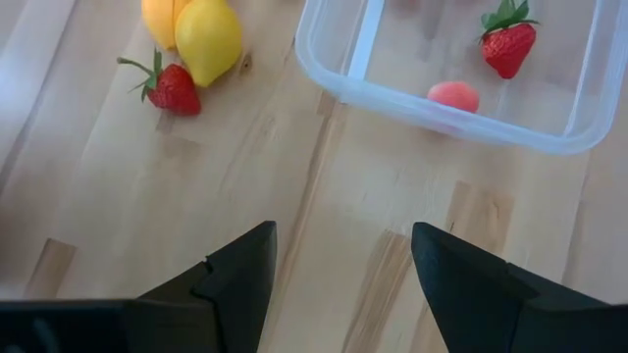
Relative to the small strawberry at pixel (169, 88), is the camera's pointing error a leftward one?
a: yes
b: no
b
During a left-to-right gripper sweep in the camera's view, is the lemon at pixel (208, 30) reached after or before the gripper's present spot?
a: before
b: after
a
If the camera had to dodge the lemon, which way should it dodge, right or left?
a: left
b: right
b
